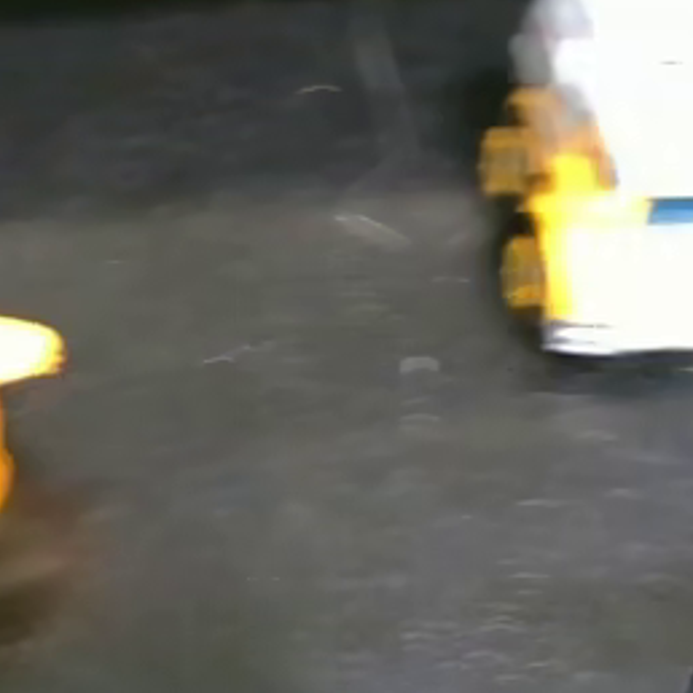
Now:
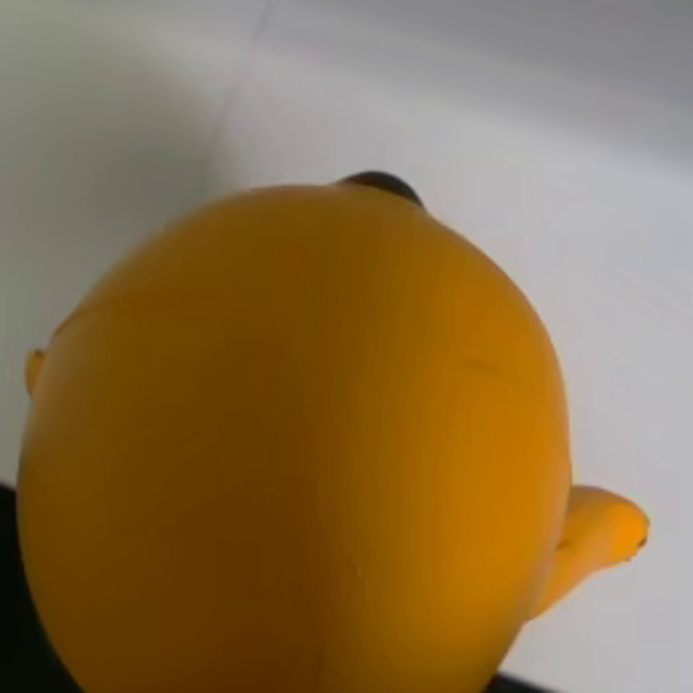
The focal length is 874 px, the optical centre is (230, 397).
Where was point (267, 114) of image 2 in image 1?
out of view
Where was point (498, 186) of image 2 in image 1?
out of view
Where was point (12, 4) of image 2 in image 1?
out of view
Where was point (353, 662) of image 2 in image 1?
moved
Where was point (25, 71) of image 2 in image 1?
out of view
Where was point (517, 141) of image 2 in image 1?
out of view
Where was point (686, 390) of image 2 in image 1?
out of view
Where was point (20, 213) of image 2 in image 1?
out of view
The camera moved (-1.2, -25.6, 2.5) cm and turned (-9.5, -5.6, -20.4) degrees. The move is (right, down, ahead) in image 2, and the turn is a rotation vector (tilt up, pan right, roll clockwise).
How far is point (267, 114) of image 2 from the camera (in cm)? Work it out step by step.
In image 1: out of view, so can't triangulate
Depth ≈ 23.3 cm
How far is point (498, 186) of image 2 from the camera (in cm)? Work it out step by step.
In image 1: out of view, so can't triangulate
Depth ≈ 22.2 cm
